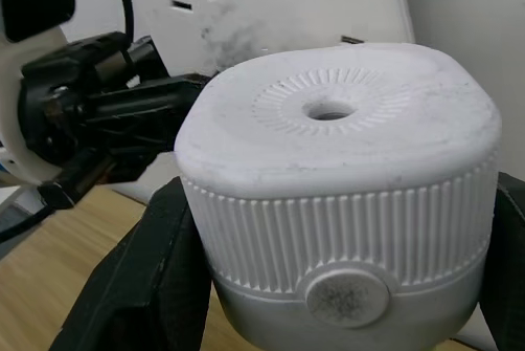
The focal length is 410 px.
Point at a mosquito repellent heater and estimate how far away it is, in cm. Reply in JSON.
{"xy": [335, 196], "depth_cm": 5.9}
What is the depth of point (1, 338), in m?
0.476
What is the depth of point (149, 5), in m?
0.150
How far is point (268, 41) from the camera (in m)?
0.142
